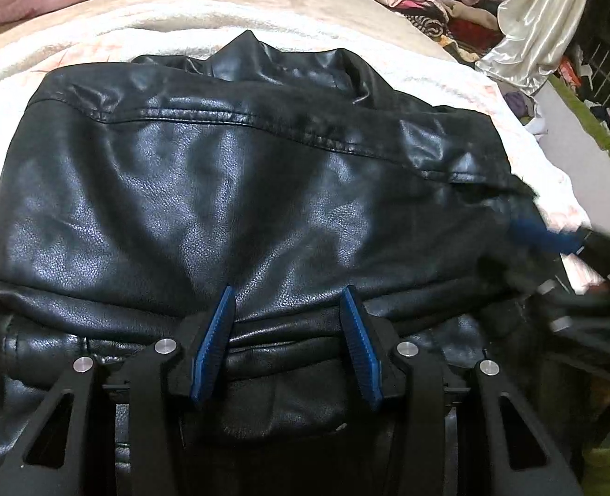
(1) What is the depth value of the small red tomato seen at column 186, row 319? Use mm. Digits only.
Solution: Can't see any small red tomato.
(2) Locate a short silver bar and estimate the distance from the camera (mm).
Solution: No short silver bar visible.
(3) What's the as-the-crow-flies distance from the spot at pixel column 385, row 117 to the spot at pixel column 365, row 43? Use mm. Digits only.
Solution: 335
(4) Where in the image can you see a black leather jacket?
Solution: column 212, row 189
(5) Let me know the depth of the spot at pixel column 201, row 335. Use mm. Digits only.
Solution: 82
